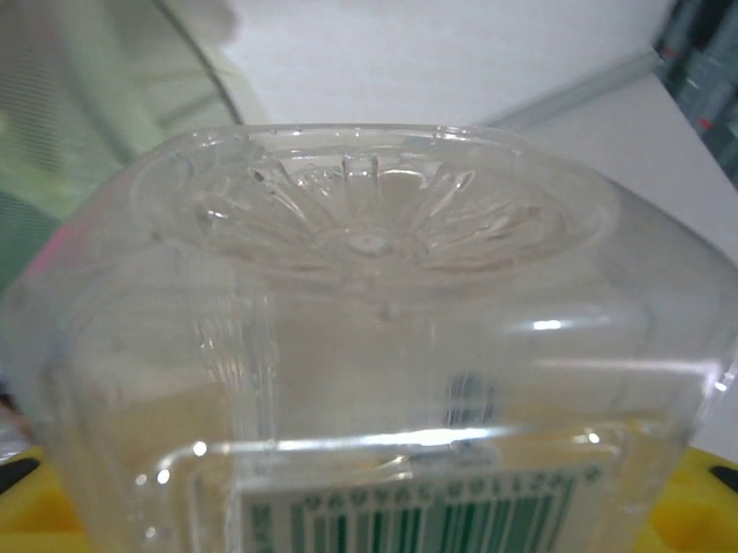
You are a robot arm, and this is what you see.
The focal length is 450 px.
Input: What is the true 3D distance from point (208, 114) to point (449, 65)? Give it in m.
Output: 0.400 m
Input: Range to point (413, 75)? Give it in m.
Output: 0.709 m
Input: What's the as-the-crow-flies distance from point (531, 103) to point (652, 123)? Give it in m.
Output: 0.209 m
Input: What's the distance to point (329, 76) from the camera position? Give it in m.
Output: 0.663 m
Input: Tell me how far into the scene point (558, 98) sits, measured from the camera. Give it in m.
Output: 0.828 m
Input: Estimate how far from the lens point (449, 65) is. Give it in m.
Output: 0.710 m
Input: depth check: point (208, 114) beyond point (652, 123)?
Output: No
